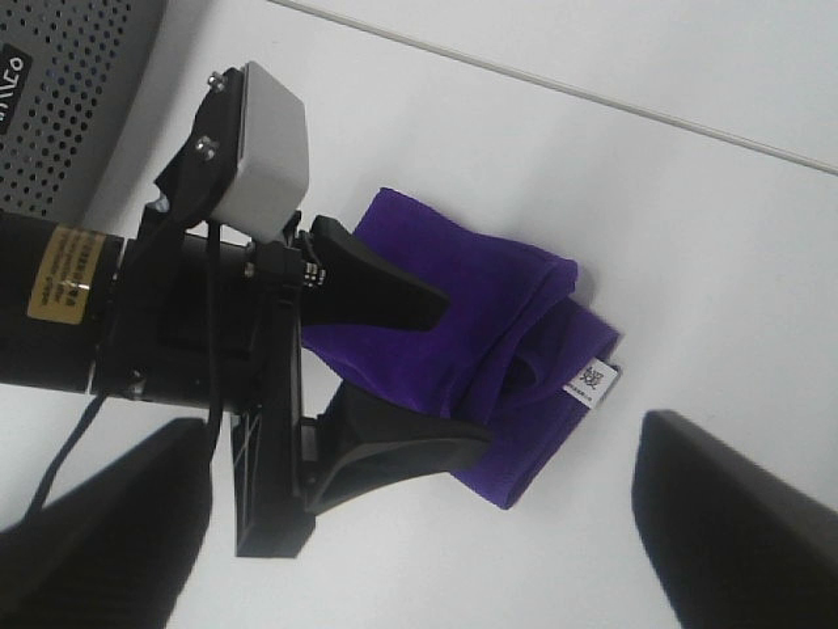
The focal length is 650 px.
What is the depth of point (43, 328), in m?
0.215
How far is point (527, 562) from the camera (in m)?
0.363
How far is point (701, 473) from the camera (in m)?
0.096
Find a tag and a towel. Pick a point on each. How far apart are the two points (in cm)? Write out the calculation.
Tag: at (592, 383), depth ≈ 36.2 cm
Towel: at (511, 341), depth ≈ 36.6 cm
Difference across the image ≈ 5.0 cm
Depth difference = 36.6 - 36.2 = 0.4 cm
Distance = √(difference across the image² + depth difference²) = √(5.0² + 0.4²) = 5.0 cm
